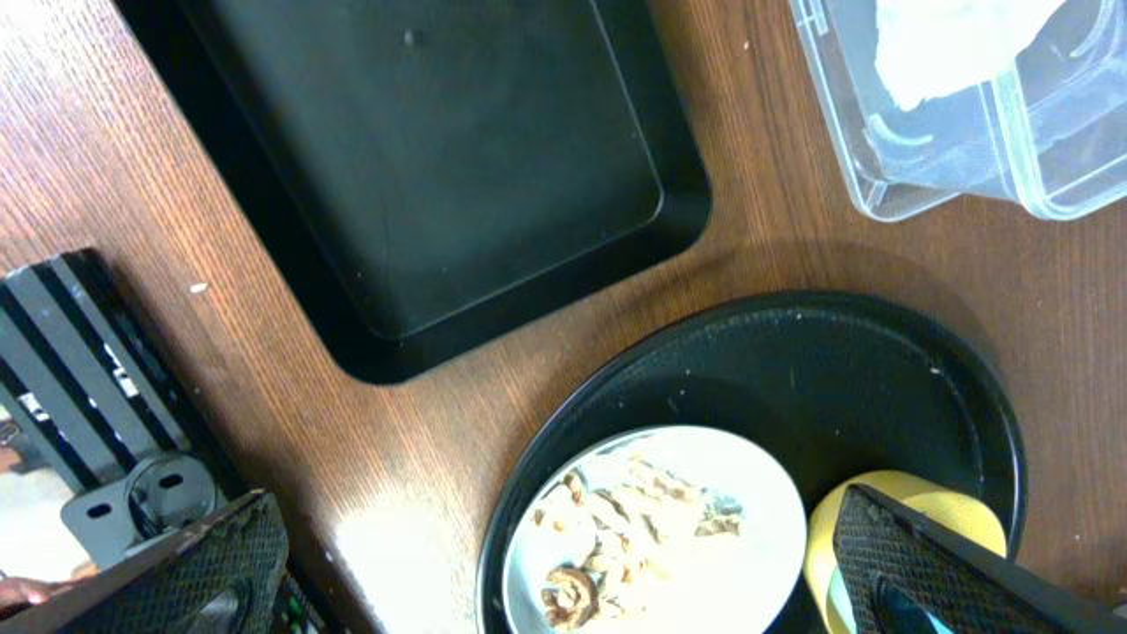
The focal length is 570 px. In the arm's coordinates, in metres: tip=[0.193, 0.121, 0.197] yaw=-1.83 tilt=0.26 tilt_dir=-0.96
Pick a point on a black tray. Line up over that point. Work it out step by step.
Black tray: pixel (448, 140)
Going straight down, the gripper lands at: (493, 280)
Gap right in the picture: about -0.020 m
Gap up in the picture: about 0.069 m
Picture right, in the arm's axes = (cos(yaw), sin(yaw)) = (cos(-1.83), sin(-1.83)) = (-0.256, -0.967)
Picture up, in the arm's axes = (-sin(yaw), cos(yaw)) = (0.967, -0.256)
Move = gap right * picture right + gap up * picture up = -0.020 * (-0.256, -0.967) + 0.069 * (0.967, -0.256) = (0.072, 0.002) m
New position = tip + move = (0.193, 0.121) + (0.072, 0.002) = (0.265, 0.123) m
Length of the move = sqrt(0.072^2 + 0.002^2) = 0.072 m
Lined up before moving (within 0.02 m)? 0.072 >= 0.02, so no
